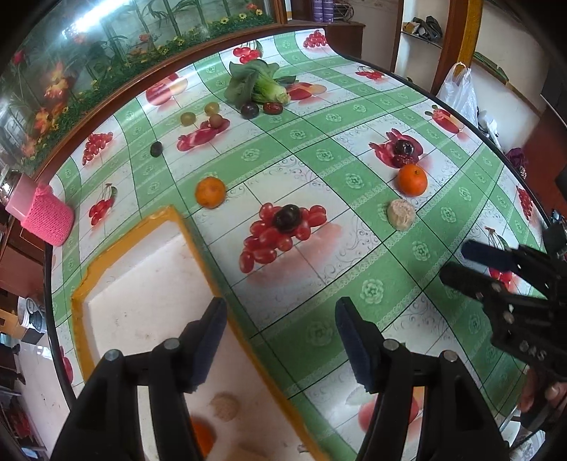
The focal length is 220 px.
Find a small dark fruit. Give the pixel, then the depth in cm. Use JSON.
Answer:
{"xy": [156, 148], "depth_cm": 26.7}

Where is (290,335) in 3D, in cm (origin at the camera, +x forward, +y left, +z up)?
(16.4, -0.8, -7.3)

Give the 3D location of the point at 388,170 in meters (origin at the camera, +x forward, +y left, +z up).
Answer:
(0.222, -0.126, 0.086)

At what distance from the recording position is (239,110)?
0.985 ft

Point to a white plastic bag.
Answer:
[459,90]

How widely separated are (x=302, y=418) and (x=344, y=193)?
0.21m

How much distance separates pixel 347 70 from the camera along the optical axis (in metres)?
0.35

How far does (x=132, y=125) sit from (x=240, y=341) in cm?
45.2

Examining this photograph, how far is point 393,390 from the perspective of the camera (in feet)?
0.16

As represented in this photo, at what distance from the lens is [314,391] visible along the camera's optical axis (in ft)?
0.47

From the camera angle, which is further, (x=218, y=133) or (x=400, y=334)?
(x=218, y=133)

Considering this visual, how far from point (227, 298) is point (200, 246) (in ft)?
0.20

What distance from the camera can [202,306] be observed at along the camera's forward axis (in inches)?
7.01

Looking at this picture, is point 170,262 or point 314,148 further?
point 314,148

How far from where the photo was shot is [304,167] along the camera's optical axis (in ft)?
0.76

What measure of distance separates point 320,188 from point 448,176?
0.598 ft

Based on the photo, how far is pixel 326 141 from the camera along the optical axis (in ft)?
0.81

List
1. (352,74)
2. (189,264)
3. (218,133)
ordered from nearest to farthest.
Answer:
1. (189,264)
2. (218,133)
3. (352,74)

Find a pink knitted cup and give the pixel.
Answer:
[46,216]

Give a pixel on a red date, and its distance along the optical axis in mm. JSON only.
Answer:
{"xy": [272, 107], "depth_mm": 272}

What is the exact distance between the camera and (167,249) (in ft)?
0.67

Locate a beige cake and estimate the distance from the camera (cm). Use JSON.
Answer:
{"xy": [223, 406], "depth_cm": 13.1}

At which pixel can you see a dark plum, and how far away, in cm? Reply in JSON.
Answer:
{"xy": [250, 110], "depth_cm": 27.2}
